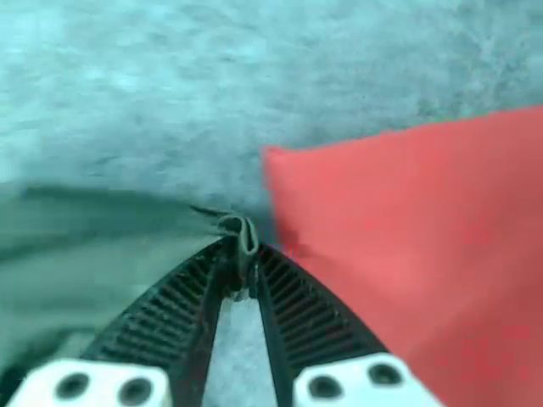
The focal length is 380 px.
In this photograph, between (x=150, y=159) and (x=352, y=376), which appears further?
(x=150, y=159)

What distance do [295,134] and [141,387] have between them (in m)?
0.089

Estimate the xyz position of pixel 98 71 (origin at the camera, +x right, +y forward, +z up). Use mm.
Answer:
(-56, 130, 43)

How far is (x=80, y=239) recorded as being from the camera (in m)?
0.136

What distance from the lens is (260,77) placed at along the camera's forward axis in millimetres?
127

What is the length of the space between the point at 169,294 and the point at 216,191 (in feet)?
0.158

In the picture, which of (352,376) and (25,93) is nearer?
(352,376)

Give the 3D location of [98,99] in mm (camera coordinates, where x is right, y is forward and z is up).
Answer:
(-58, 133, 34)

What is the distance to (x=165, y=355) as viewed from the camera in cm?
8.3

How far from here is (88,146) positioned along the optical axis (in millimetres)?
138

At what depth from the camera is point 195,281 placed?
0.349 feet

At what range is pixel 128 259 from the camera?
136 millimetres

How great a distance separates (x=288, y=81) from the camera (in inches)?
5.02

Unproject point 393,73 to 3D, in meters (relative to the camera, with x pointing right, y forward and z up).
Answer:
(0.041, 0.126, 0.041)

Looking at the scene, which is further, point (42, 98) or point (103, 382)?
point (42, 98)

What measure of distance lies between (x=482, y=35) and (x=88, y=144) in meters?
0.136

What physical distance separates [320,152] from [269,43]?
39 millimetres

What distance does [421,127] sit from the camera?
0.425ft

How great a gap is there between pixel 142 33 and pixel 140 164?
44 millimetres

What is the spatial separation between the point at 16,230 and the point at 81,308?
36 millimetres

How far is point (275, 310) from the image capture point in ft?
0.328
